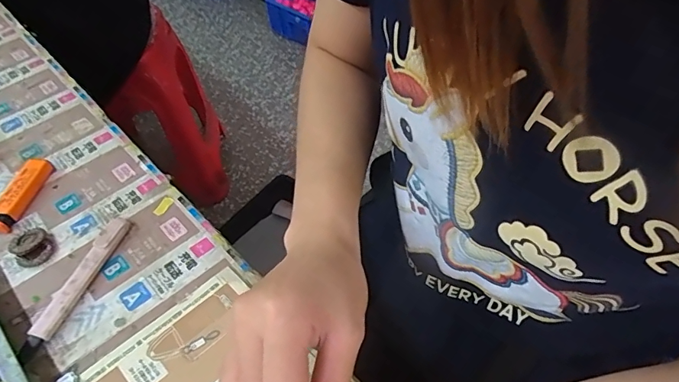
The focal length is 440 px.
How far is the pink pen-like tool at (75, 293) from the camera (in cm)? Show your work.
Opposite edges: (124, 219), (19, 361)
Physical size across the view ~ 13.9 cm
Size in the image = sqrt((124 - 19)**2 + (361 - 219)**2) = 177 px
Distance = focal length * physical size / size in the image = 440 * 13.9 / 177 = 34.6 cm
